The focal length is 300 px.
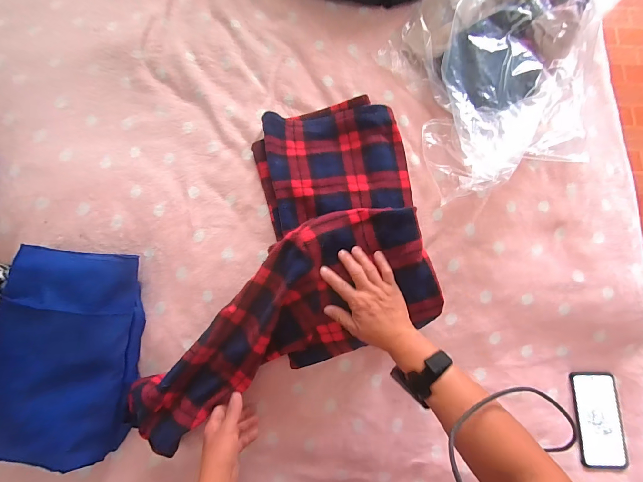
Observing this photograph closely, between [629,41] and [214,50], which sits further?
[629,41]

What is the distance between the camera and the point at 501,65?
0.571 m

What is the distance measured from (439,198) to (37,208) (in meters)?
0.762

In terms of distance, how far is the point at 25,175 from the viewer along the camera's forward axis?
0.570m

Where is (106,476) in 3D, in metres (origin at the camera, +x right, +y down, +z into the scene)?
(-0.399, 0.438, 0.556)

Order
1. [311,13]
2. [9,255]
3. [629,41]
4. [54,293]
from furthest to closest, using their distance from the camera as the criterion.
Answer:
1. [629,41]
2. [311,13]
3. [9,255]
4. [54,293]

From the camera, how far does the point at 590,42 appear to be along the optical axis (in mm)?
610

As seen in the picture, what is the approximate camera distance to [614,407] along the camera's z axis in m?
0.560

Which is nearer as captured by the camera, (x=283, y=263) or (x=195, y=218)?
(x=283, y=263)

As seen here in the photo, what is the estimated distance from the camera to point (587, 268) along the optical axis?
1.872 feet

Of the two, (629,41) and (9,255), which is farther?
(629,41)

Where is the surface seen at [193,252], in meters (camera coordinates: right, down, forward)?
(-0.245, 0.021, 0.573)

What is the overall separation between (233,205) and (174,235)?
0.126 meters

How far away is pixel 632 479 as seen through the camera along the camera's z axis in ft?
1.774

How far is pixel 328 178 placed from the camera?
56.6cm

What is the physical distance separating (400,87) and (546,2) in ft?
1.019

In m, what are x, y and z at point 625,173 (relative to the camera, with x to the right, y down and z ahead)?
(0.620, -0.137, 0.610)

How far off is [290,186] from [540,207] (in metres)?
0.495

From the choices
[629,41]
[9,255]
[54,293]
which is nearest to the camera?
[54,293]

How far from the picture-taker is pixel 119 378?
1.705ft

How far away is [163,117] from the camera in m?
0.613

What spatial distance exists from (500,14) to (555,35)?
116 millimetres

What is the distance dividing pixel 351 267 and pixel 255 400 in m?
0.325
